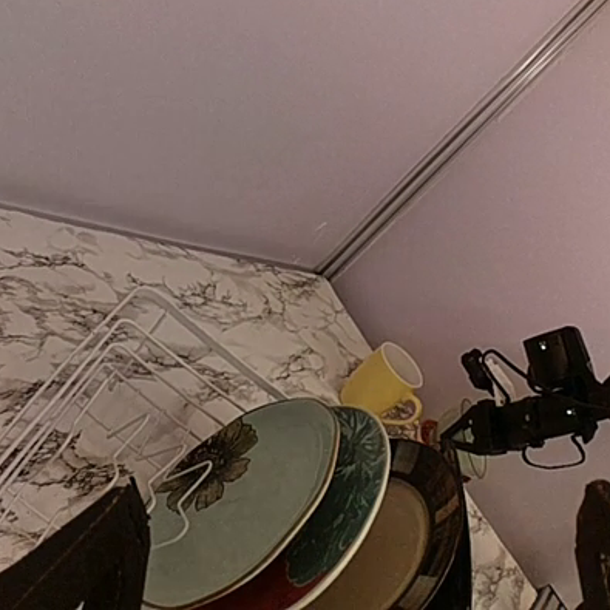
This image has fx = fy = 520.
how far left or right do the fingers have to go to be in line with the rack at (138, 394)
left: 21.8cm
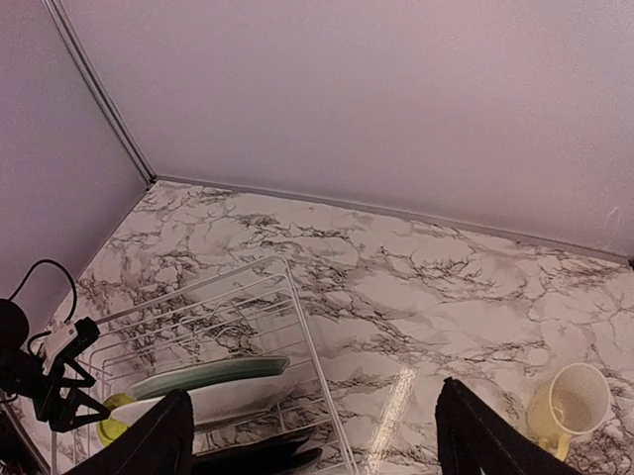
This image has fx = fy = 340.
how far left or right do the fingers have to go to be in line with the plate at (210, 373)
left: 8.6cm
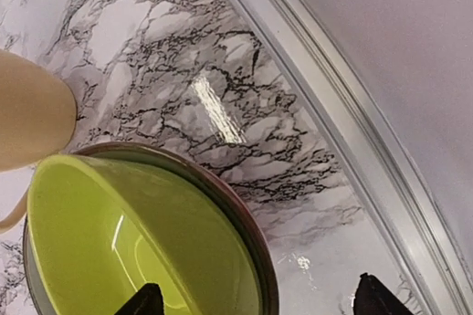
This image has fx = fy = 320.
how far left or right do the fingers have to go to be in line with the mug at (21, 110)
left: 13.2cm
